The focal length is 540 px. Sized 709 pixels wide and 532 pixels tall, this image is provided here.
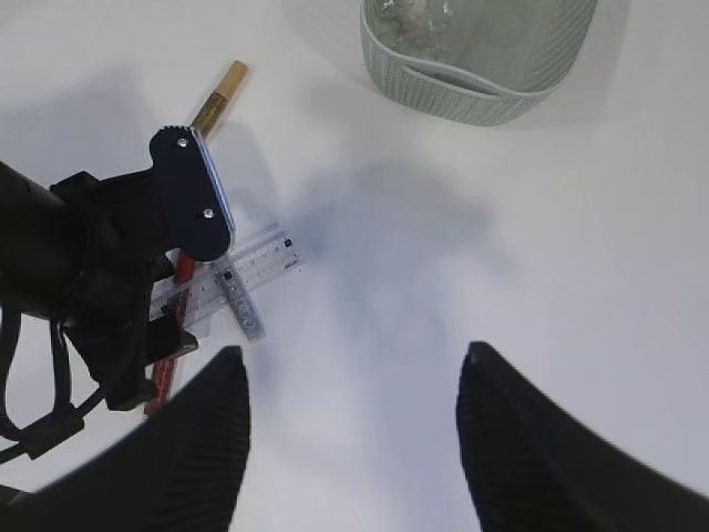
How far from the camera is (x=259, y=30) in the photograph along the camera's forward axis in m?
0.451

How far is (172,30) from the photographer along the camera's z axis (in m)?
0.447

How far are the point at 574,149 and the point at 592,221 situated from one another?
0.061 m

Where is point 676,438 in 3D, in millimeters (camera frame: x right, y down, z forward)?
(238, 144, 409)

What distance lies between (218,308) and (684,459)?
364 millimetres

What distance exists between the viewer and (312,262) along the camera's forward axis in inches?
16.52

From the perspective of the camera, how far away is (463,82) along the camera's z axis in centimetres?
36.4

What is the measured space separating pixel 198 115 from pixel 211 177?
0.562 feet

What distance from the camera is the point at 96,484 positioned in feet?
0.226

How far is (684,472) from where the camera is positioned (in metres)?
0.404

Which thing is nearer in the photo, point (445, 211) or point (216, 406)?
point (216, 406)

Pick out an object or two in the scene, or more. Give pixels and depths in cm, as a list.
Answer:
- plastic sheet [415, 17]: 42.5 cm
- gold-capped tube [219, 93]: 42.8 cm

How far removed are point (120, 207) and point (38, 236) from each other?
0.153 feet

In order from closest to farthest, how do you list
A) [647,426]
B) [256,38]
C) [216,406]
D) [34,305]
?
1. [216,406]
2. [34,305]
3. [647,426]
4. [256,38]

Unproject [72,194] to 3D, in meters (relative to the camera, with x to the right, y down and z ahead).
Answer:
(-0.143, -0.026, 0.276)

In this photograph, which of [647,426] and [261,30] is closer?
[647,426]

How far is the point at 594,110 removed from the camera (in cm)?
45.4

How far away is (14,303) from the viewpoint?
25.1cm
